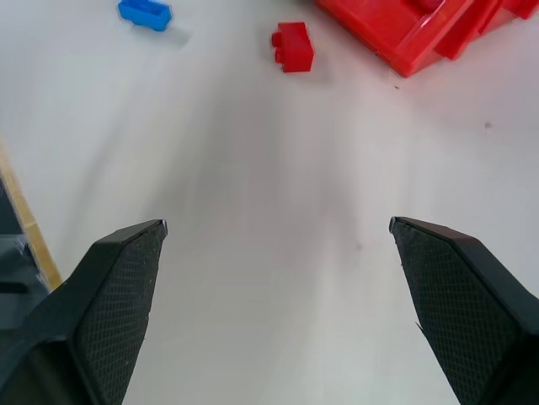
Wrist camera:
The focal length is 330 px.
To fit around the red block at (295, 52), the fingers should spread 2.5 centimetres.
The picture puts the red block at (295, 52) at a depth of 21.2 centimetres.
